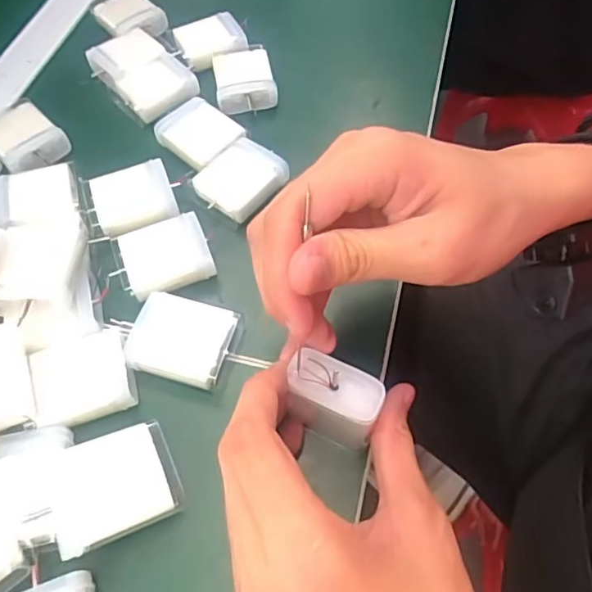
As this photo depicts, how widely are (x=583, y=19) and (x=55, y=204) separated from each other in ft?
2.246

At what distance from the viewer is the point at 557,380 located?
43.2 cm

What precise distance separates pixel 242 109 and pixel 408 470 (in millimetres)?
271

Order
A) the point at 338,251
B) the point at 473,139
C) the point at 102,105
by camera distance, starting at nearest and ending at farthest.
the point at 338,251 < the point at 102,105 < the point at 473,139

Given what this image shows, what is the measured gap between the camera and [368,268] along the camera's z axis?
0.212 metres

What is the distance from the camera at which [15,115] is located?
37.9cm

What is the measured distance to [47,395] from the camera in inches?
10.78

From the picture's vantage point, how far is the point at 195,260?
31.2 centimetres

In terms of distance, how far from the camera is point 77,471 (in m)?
0.244

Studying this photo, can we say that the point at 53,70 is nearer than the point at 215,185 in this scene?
No

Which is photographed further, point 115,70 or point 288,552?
point 115,70

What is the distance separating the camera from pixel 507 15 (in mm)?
688

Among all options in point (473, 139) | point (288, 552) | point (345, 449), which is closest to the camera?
point (288, 552)

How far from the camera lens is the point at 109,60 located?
15.91 inches

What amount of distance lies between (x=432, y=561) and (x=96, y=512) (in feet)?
0.444

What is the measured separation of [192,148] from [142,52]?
10.9cm

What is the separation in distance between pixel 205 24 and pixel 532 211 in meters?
0.309

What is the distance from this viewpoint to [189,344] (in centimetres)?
28.7

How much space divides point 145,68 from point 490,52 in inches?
20.39

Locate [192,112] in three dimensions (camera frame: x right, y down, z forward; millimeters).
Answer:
(-70, -124, 372)

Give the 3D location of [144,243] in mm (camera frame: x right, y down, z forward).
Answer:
(-87, -31, 320)

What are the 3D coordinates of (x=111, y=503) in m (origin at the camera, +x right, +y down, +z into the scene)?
(-0.077, 0.086, 0.241)
